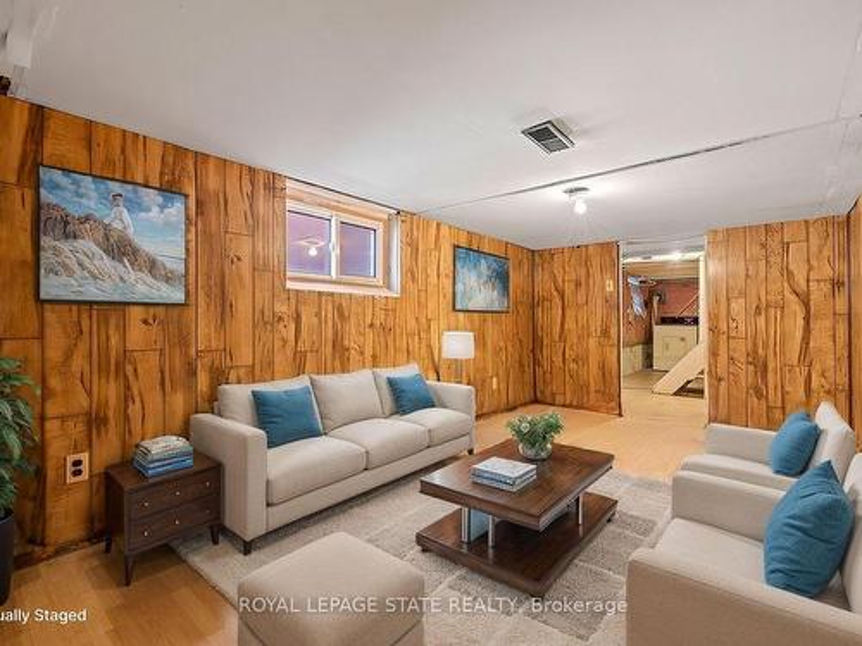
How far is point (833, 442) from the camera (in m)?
1.962
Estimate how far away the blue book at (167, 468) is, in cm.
235.5
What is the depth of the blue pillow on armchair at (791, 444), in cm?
222.5
